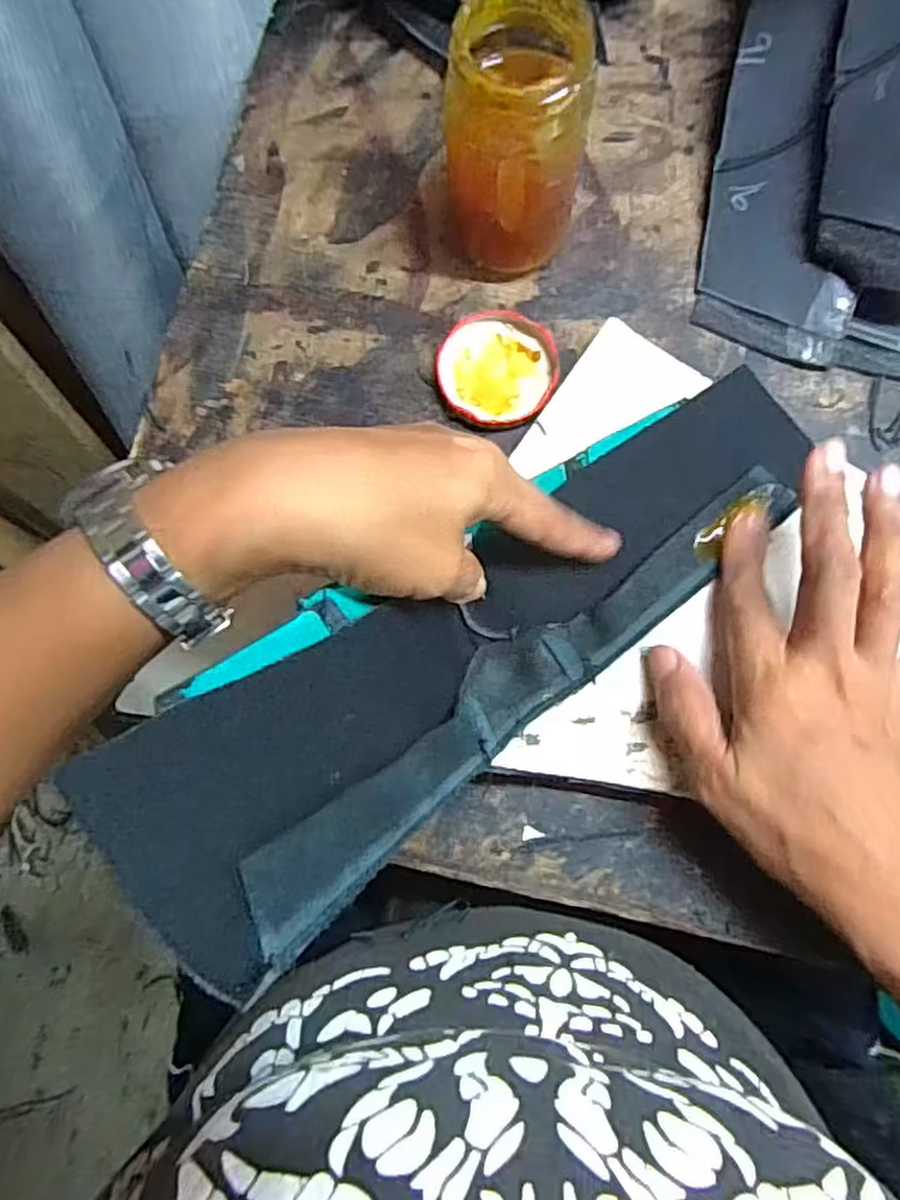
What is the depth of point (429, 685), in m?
0.23
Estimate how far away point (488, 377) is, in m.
0.35
